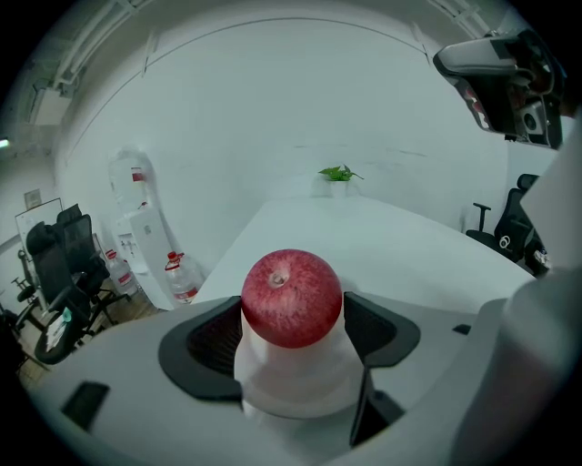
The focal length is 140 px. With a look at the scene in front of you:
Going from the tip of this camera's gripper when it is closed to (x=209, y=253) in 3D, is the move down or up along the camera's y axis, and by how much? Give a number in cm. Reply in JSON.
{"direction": "down", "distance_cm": 12.1}

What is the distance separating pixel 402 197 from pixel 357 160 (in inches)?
17.64

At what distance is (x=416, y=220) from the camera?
371 millimetres

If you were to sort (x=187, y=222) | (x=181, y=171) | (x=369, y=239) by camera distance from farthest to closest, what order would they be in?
(x=187, y=222)
(x=181, y=171)
(x=369, y=239)

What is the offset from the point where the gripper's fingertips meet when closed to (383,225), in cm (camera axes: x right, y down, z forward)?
(26.9, -7.2, 26.3)

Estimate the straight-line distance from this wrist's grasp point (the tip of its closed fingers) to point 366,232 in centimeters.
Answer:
30.8

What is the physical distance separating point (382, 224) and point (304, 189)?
55.3cm

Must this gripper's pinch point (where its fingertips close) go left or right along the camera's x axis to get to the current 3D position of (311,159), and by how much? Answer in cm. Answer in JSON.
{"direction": "right", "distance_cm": 10.7}

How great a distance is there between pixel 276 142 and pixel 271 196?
32.8 cm

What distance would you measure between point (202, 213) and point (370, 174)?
3.867 ft

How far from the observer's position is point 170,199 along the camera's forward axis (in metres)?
0.810

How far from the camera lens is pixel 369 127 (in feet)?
2.242

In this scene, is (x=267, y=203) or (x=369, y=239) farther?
(x=267, y=203)

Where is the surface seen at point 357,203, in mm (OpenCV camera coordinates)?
(316, -136, 618)

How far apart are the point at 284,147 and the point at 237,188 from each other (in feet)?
1.252

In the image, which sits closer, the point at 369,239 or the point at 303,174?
the point at 369,239

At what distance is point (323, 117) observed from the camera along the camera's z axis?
668 millimetres

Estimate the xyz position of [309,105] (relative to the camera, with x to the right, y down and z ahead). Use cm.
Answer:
(10.2, -74.8, 63.7)

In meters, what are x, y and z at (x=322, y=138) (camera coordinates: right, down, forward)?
(0.179, -0.554, 0.718)

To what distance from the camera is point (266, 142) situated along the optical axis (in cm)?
72.0

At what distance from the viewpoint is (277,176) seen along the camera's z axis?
2.619ft

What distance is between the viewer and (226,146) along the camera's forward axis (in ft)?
2.340

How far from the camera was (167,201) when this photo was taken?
81.3cm

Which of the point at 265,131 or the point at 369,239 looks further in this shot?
the point at 265,131

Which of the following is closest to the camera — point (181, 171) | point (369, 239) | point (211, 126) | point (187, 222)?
point (369, 239)

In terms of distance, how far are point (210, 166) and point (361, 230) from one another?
917 millimetres

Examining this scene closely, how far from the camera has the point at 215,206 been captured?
0.854 m
